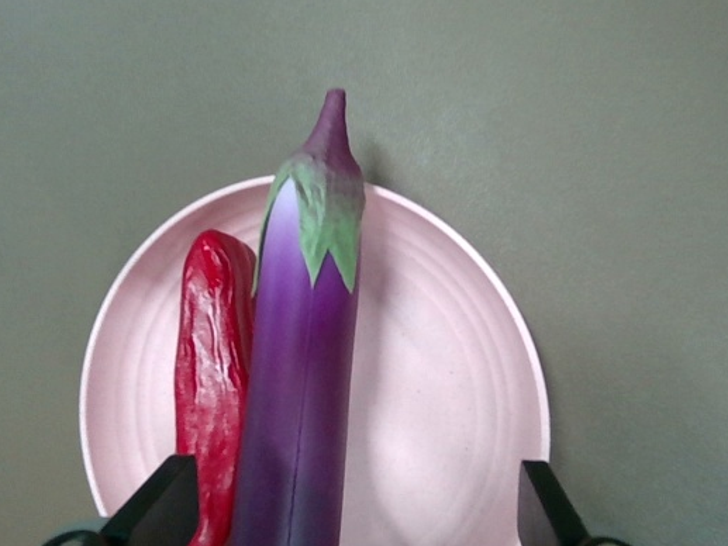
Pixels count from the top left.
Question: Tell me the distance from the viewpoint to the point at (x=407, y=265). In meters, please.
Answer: That's 0.229 m.

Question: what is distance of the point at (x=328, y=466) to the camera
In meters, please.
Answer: Close to 0.193 m.

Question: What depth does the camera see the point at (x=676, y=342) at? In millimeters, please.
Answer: I'd estimate 209 mm.

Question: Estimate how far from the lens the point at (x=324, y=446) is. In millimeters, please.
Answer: Maybe 191 mm.

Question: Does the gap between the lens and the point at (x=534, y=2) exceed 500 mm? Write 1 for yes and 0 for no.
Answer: 0

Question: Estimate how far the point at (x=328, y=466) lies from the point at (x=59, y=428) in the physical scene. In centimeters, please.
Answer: Best guess: 16.7 cm.

